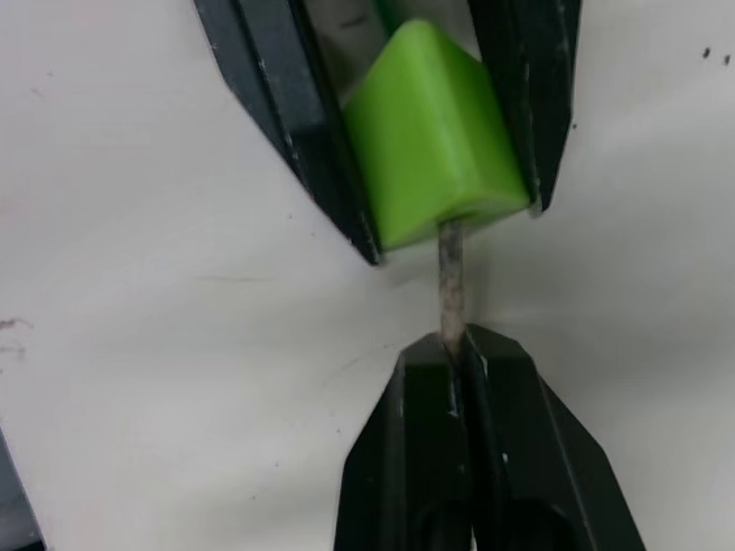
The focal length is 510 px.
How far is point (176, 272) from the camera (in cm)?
10.4
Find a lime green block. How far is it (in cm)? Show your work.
Location: (432, 143)
Edges: (399, 29), (454, 217)
Span in the image = √((454 - 399)² + (217 - 29)²) = 196 px
Actual span ≈ 3.0 cm
Distance from the camera = focal length · actual span / span in the image = 510 · 3.0 / 196 = 7.8 cm
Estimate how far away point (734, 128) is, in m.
0.098
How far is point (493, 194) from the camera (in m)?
0.079
